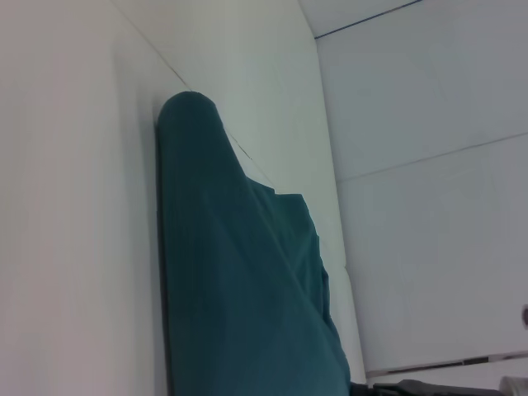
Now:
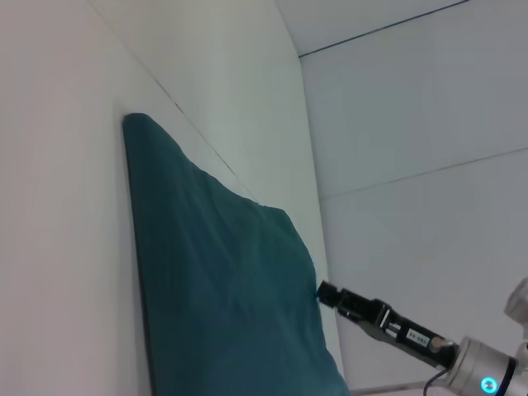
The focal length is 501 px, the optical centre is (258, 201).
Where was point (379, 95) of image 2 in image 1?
[397, 76]
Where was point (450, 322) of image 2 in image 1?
[468, 304]
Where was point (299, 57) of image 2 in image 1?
[315, 38]
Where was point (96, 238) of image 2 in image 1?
[118, 225]
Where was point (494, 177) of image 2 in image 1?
[514, 158]
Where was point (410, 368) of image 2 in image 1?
[428, 349]
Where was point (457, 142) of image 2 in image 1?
[476, 122]
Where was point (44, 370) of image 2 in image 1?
[72, 351]
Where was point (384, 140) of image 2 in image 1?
[402, 122]
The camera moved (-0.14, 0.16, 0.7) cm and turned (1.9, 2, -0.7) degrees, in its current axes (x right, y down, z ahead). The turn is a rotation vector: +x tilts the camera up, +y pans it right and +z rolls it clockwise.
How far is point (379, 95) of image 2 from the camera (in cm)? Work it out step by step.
Match in image 1: (397, 76)
Lens distortion: small
Without the rotation = (397, 76) rotated by (-1.9, -2, 0.7) degrees = (379, 96)
Shift in y = 96 - 95 = 1 px, too small to triangulate
Estimated depth ≈ 106.2 cm
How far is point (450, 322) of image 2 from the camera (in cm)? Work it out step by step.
Match in image 1: (468, 304)
Lens distortion: small
Without the rotation = (468, 304) rotated by (-1.9, -2, 0.7) degrees = (448, 322)
Shift in x = 448 - 450 = -2 px, too small to triangulate
Estimated depth ≈ 83.6 cm
